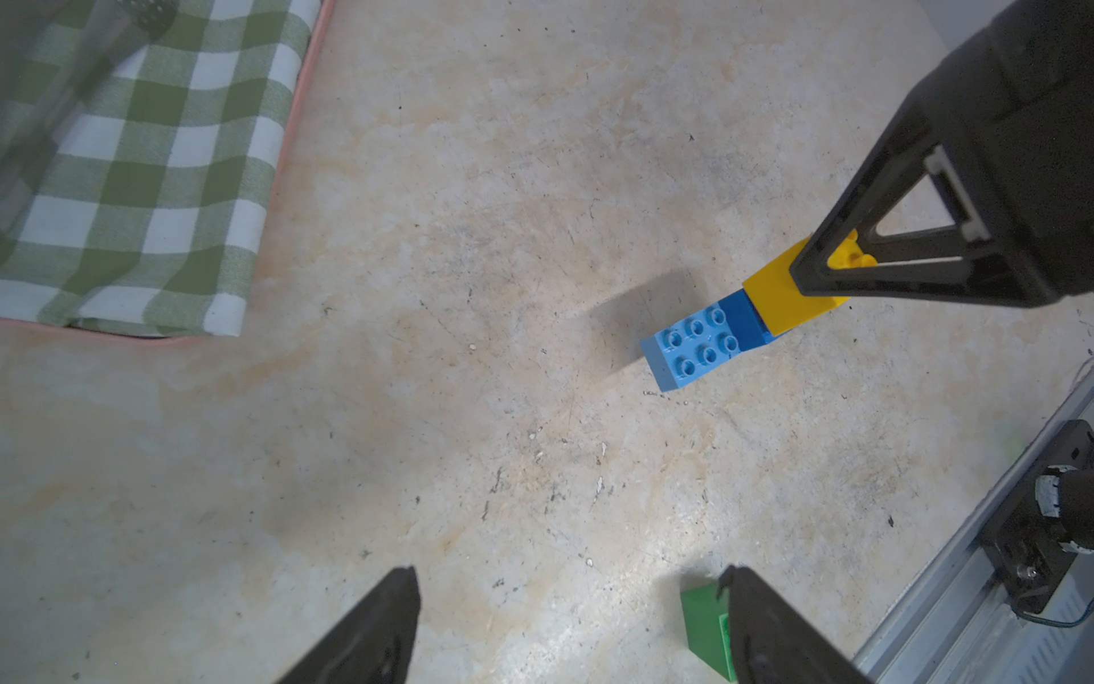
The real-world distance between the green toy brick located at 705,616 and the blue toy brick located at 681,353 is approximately 6 in.
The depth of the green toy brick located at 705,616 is 9 in.
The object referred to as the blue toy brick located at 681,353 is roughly 2 in long.
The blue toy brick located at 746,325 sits 8 in from the camera.
